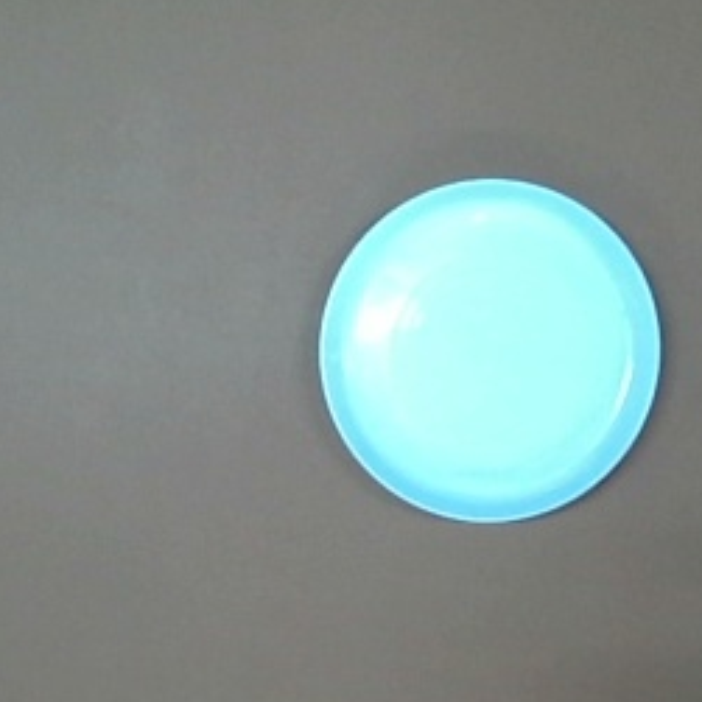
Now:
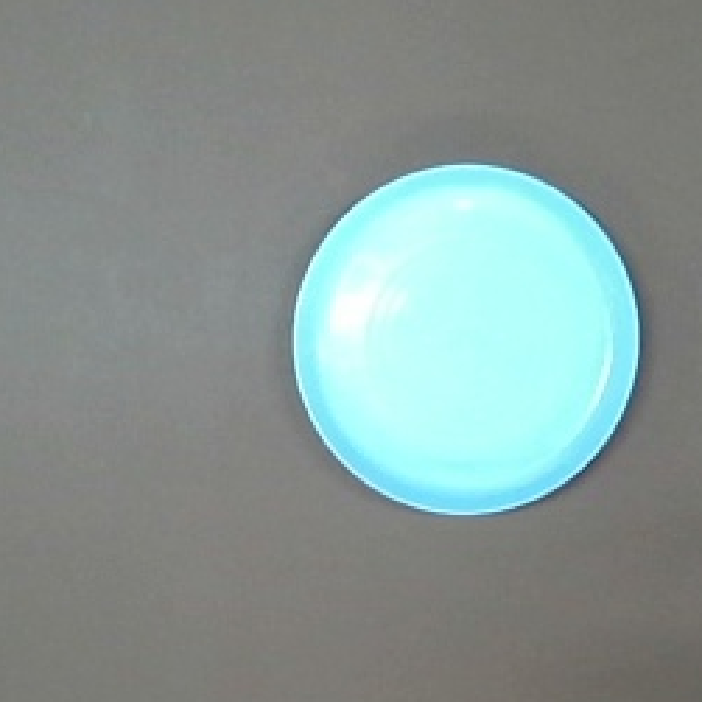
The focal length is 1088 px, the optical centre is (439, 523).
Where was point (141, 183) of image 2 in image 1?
[172, 194]
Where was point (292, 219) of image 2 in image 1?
[320, 231]
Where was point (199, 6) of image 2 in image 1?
[232, 23]
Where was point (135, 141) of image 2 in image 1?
[167, 153]
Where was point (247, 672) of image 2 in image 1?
[270, 675]
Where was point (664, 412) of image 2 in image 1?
[683, 423]
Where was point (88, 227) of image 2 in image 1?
[120, 238]
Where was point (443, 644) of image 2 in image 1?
[463, 650]
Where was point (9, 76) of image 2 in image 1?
[45, 90]
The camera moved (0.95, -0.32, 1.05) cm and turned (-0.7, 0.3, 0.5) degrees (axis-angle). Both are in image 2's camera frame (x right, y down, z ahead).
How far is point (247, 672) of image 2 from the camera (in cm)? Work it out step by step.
Match in image 1: (270, 675)
Lens distortion: small
Corrected for the turn = (270, 675) rotated by (0.7, -0.3, -0.5) degrees = (266, 663)
Disparity in x = 266 - 247 = 19 px
Pixels from centre = 266 - 439 = -173 px
Depth = (focal length * move right - pixels from centre * move ahead) / disparity = (1088 * 0.95 - (-173) * 1.05) / 19 = (1033.6 - (-181.65)) / 19 = 1215.25 / 19 = 64.0 cm
